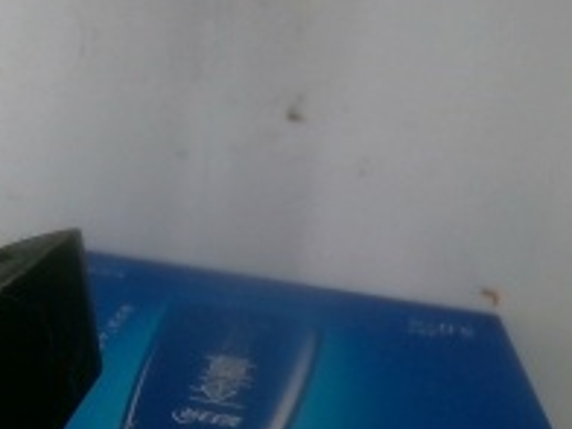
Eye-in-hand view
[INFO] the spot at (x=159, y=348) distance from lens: 25 centimeters
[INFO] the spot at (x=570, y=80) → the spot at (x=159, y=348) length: 22 centimeters
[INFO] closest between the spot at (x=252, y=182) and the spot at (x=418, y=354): the spot at (x=418, y=354)
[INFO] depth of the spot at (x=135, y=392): 22 centimeters
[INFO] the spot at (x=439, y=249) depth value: 32 centimeters
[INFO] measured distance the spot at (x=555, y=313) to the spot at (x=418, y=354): 10 centimeters
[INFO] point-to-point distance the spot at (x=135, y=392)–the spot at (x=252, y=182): 13 centimeters
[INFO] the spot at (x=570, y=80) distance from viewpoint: 29 centimeters
